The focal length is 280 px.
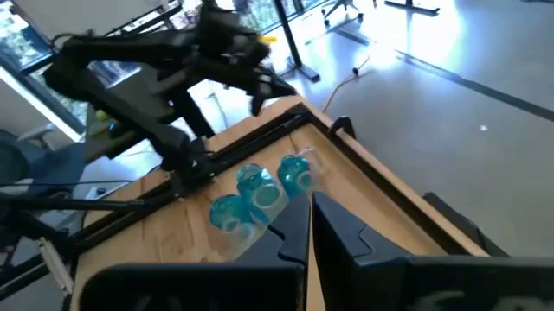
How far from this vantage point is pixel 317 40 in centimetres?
316.5

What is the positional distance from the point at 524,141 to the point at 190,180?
1.69 metres

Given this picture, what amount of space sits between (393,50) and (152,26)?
232.6 cm

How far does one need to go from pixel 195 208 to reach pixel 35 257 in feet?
1.59

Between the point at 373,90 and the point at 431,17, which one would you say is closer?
the point at 373,90

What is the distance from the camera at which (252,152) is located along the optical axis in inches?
31.07

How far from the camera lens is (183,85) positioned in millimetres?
991

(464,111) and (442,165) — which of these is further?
(464,111)

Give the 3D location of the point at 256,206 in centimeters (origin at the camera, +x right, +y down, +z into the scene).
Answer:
(-4.0, 8.0, 43.5)

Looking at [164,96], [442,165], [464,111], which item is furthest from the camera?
[464,111]

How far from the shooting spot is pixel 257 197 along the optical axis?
432 millimetres

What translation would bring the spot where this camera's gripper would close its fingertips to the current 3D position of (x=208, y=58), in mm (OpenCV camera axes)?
(-143, -192, 390)

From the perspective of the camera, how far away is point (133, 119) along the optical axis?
24.46 inches

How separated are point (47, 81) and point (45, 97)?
132.95 inches

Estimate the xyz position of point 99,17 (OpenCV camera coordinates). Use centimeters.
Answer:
(-169.3, -127.4, 256.9)

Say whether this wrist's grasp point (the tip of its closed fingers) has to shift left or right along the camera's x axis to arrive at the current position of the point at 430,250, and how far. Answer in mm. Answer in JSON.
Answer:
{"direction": "right", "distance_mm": 237}

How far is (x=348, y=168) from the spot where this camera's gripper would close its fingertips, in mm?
553

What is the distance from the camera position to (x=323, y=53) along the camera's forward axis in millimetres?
2896

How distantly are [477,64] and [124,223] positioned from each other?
93.30 inches

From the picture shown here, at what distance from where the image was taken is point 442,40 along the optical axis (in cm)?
235.1

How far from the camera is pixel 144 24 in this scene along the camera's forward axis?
2731mm

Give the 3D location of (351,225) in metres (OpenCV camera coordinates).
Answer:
(0.018, 0.019, 0.075)

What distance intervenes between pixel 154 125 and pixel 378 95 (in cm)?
184.8

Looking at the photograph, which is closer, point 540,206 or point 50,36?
point 540,206

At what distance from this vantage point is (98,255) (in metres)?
0.72

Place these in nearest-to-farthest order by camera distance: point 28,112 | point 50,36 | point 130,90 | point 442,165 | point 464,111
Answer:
point 130,90 < point 442,165 < point 464,111 < point 50,36 < point 28,112

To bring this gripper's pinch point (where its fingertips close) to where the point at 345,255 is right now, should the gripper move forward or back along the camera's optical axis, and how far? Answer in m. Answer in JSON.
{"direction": "back", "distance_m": 0.047}
